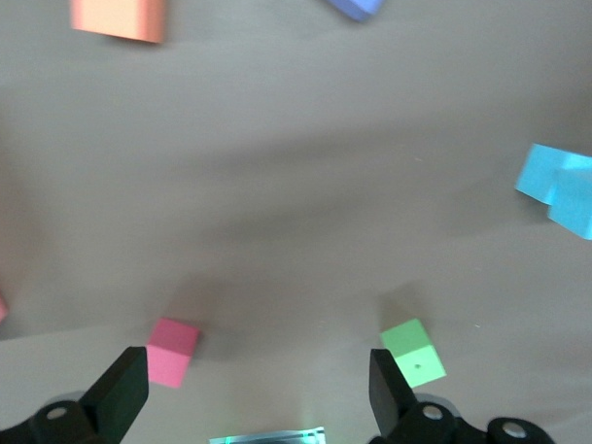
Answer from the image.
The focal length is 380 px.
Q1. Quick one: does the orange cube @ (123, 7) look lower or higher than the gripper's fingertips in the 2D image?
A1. higher

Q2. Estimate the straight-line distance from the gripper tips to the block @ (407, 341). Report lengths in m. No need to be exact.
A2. 0.42 m

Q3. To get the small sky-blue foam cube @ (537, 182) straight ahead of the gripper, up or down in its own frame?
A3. up

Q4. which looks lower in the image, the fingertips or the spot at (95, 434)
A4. the spot at (95, 434)

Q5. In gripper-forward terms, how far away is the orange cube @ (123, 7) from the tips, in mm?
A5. 206 mm

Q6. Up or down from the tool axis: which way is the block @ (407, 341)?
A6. down

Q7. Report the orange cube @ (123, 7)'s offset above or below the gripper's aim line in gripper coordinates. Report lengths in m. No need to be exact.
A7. up 0.24 m

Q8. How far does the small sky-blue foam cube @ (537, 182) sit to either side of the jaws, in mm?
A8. right 314 mm

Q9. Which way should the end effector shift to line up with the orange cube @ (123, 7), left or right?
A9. left

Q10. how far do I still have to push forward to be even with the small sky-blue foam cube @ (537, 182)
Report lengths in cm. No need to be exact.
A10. 29 cm

